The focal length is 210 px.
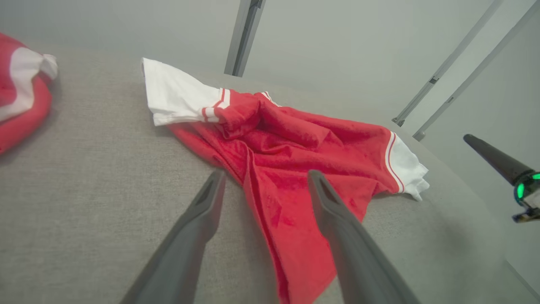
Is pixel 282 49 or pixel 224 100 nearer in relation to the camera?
pixel 224 100

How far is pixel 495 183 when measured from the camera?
814 mm

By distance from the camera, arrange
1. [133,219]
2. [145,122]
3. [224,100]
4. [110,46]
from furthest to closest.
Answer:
[110,46] > [224,100] > [145,122] > [133,219]

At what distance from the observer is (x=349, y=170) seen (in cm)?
25.9

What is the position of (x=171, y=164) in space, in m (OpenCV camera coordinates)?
(-0.090, 0.002, 0.189)

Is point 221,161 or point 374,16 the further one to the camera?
point 374,16

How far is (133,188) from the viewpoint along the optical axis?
0.529ft

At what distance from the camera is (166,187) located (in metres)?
0.173

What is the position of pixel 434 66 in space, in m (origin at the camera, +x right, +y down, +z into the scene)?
(0.798, -0.466, 0.971)

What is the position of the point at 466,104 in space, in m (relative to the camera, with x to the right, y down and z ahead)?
(0.909, -0.269, 0.920)

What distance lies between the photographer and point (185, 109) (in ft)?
0.656

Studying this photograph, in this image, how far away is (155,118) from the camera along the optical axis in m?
0.192

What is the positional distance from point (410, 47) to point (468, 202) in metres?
0.744

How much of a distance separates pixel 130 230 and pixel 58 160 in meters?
0.082

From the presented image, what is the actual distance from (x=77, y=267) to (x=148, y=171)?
0.264 ft

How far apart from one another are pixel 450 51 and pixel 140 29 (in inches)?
50.00

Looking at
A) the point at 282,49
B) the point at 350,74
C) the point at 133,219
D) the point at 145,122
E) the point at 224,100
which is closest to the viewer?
the point at 133,219

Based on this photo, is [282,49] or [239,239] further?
[282,49]

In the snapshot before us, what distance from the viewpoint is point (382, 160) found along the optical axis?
0.996 ft

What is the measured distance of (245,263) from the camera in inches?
6.32

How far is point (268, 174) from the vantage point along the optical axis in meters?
0.207

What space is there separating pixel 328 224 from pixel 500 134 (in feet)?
3.902

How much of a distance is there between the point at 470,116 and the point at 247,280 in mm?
1230
